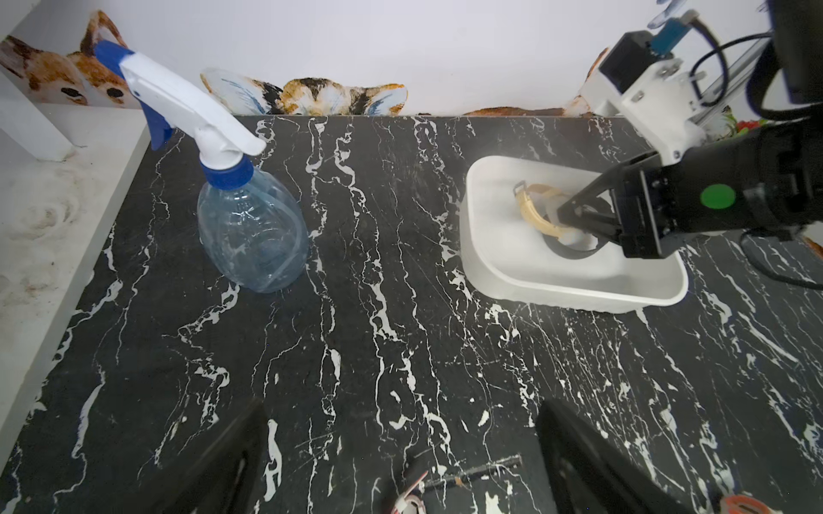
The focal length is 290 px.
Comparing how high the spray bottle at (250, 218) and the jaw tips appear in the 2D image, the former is higher.
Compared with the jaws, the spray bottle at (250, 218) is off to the left.
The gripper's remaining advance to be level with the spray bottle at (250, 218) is 0.14 meters.
